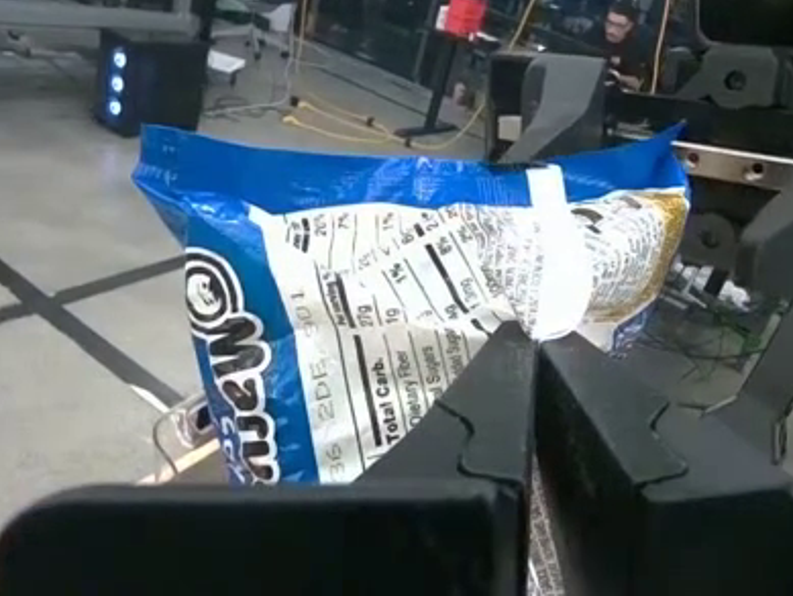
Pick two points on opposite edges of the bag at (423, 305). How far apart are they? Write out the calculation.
Real size ≈ 8.7 cm
Opposite edges: (186, 305), (646, 306)
Size in pixels = √((646 − 186)² + (306 − 305)²) = 460 px
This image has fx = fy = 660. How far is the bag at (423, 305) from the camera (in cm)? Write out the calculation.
Depth = focal length × real size ÷ size in pixels = 660 × 8.7 ÷ 460 = 12.5 cm
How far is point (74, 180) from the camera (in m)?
2.740
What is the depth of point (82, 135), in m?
3.159
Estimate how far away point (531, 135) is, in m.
0.184
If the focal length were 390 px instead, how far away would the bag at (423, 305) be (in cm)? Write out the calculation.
Depth = focal length × real size ÷ size in pixels = 390 × 8.7 ÷ 460 = 7.4 cm
